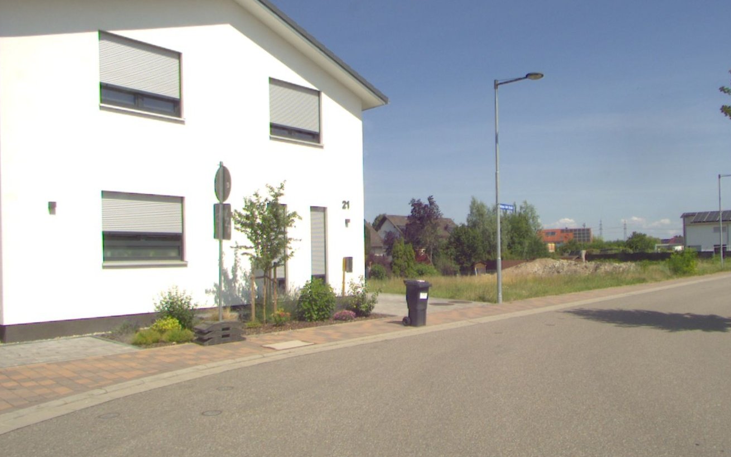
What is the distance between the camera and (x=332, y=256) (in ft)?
49.8

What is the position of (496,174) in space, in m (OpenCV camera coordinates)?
(3.94, -1.54, 16.28)

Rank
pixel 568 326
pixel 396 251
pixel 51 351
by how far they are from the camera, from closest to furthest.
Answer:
1. pixel 51 351
2. pixel 568 326
3. pixel 396 251

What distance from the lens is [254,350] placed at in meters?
8.86

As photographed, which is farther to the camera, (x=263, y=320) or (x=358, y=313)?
(x=358, y=313)

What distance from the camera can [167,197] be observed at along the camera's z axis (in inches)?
478

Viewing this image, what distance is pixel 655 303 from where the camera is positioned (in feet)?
52.9

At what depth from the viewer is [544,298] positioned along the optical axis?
1781cm

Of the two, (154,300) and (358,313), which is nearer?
(154,300)

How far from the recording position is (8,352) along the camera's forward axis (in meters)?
8.76

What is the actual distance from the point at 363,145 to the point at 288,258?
5.33 meters

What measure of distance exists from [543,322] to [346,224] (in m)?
6.12

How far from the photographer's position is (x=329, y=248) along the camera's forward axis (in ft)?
49.6

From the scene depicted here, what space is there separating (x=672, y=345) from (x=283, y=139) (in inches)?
389

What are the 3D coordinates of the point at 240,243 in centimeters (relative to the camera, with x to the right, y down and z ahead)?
(-295, 35, 1319)

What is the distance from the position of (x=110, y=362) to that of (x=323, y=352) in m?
3.02

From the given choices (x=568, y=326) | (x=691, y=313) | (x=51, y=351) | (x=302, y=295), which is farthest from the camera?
(x=691, y=313)

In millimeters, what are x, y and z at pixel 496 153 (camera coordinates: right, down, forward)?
(3940, -2150, 16299)

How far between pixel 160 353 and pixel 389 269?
149 feet

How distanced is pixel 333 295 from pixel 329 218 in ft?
10.5

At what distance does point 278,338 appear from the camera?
993cm

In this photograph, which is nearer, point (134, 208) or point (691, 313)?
point (134, 208)

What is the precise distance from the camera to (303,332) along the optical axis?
1074 centimetres
